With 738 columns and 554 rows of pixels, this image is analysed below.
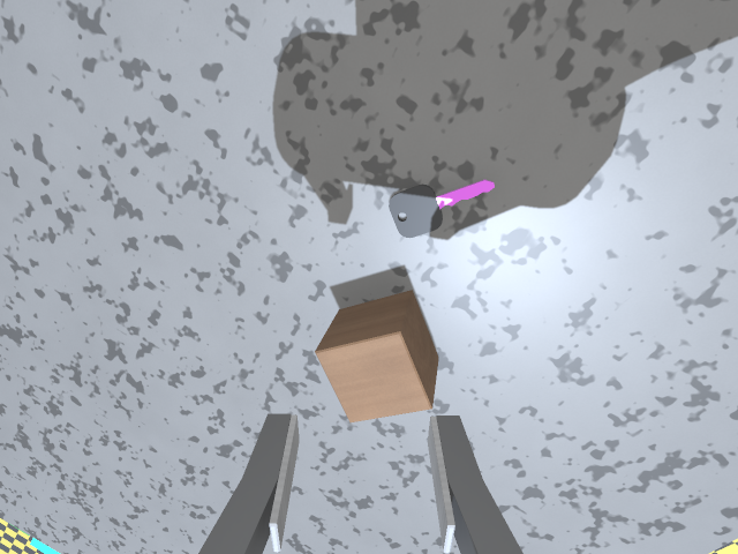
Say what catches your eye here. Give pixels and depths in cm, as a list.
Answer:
- cube (381,358): 18.1 cm
- key (428,206): 18.8 cm

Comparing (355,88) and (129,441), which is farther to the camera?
(129,441)

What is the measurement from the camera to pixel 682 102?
15.6 centimetres

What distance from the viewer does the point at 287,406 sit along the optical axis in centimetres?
25.7

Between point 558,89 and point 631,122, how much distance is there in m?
0.029

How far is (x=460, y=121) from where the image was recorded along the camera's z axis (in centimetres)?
17.4

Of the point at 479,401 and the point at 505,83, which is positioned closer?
the point at 505,83

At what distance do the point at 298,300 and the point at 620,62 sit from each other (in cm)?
16.8

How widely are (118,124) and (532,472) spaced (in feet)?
0.901

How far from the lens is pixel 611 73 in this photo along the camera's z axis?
0.157 meters

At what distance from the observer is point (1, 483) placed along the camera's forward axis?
1.185 ft

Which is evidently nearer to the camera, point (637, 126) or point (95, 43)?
point (637, 126)

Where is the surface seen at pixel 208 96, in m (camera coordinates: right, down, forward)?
(-0.070, -0.079, 0.192)

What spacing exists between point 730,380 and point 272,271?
0.215 meters

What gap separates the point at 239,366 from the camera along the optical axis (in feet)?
0.828

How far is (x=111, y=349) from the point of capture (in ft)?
0.883

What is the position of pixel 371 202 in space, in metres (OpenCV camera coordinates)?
(0.001, -0.033, 0.196)

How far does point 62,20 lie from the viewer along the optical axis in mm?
192
